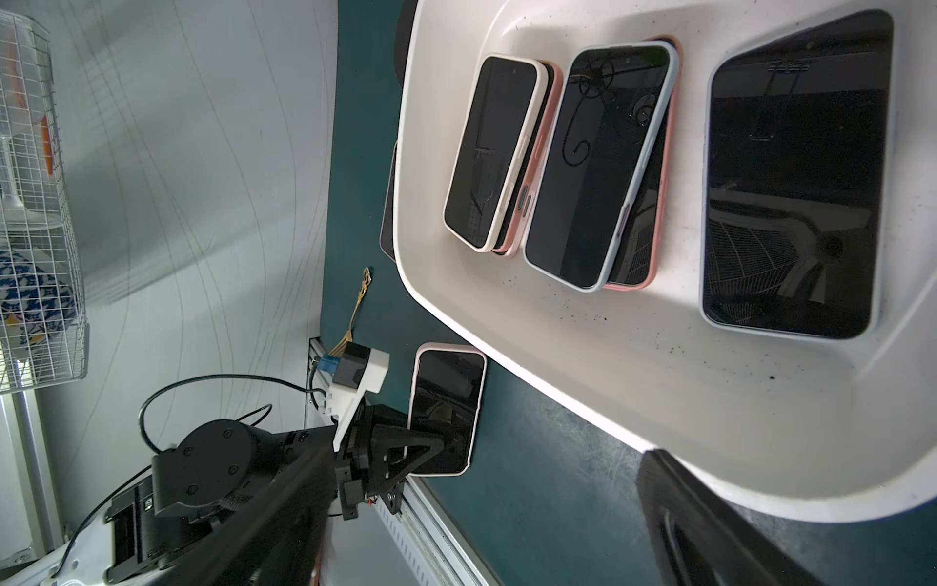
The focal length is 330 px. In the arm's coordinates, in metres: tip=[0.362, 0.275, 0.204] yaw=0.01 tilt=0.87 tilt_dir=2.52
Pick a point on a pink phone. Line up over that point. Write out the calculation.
Pink phone: at (632, 273)
Spot straight below the gripper: (664, 366)
Gap right in the image ≈ -0.014 m
Gap up in the image ≈ 0.059 m
Image right, in the arm's axes = (cos(yaw), sin(yaw)) = (cos(0.01), sin(0.01)) = (1.000, 0.010)
Image up, in the arm's axes = (-sin(yaw), cos(yaw)) = (-0.010, 1.000)
Move = gap right × image right + gap up × image up = -0.014 × (1.000, 0.010) + 0.059 × (-0.010, 1.000) = (-0.015, 0.059) m
Target = tip + move = (0.362, 0.275) + (-0.015, 0.059) = (0.347, 0.334) m
Length of the move = √((-0.015)² + 0.059²) = 0.061 m
Lined up already (within 0.02 m)? 0.061 ≥ 0.02, so no
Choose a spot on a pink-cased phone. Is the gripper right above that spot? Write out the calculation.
Pink-cased phone: at (675, 94)
Spot straight below the gripper: (664, 366)
Gap right in the image ≈ 0.011 m
Gap up in the image ≈ 0.163 m
Image right, in the arm's axes = (cos(yaw), sin(yaw)) = (cos(0.01), sin(0.01)) = (1.000, 0.010)
Image up, in the arm's axes = (-sin(yaw), cos(yaw)) = (-0.010, 1.000)
Move = gap right × image right + gap up × image up = 0.011 × (1.000, 0.010) + 0.163 × (-0.010, 1.000) = (0.009, 0.163) m
Target = tip + move = (0.362, 0.275) + (0.009, 0.163) = (0.371, 0.438) m
Length of the move = √(0.009² + 0.163²) = 0.163 m
Lined up (within 0.02 m)? 0.163 ≥ 0.02, so no
